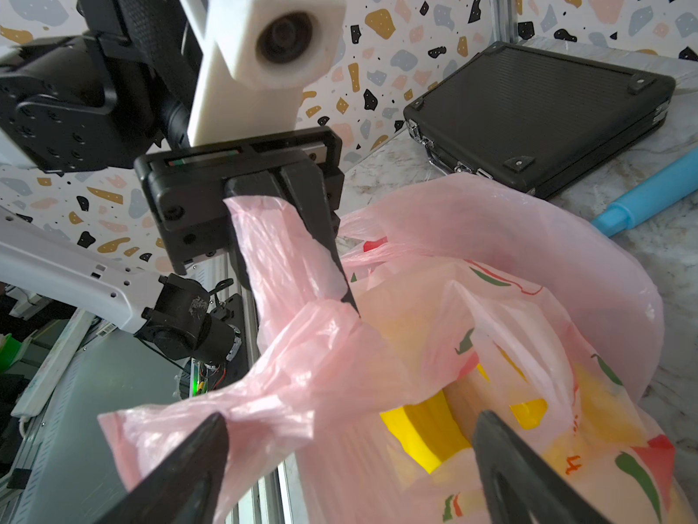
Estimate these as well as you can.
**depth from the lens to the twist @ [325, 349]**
9.3 centimeters.

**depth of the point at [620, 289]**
24.6 centimeters.

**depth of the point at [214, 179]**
12.1 centimeters.

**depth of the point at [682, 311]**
25.4 centimeters.

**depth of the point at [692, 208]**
29.2 centimeters.

